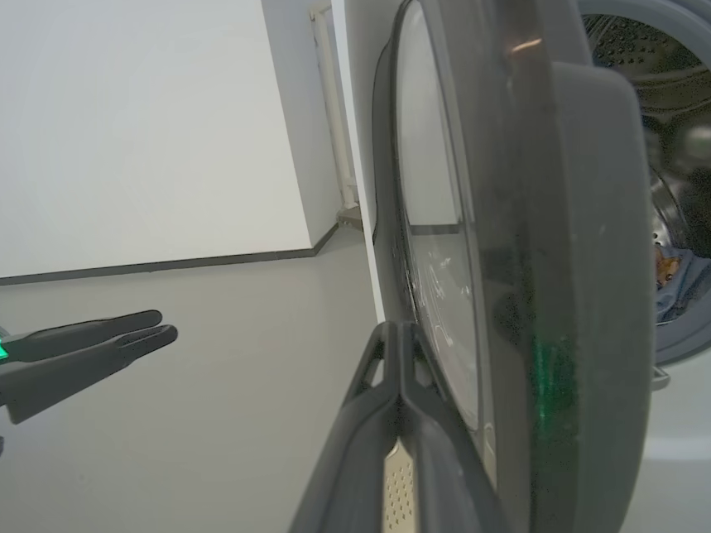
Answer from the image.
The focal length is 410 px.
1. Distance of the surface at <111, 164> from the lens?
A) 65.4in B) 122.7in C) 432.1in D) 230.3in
A
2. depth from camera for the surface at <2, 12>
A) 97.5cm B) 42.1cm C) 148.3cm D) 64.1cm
C
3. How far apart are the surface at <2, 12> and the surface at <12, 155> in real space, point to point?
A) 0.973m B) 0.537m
B
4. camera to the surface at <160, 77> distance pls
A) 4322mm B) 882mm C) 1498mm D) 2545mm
C
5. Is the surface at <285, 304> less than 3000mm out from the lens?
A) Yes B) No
A
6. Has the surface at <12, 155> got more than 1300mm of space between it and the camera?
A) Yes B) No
A
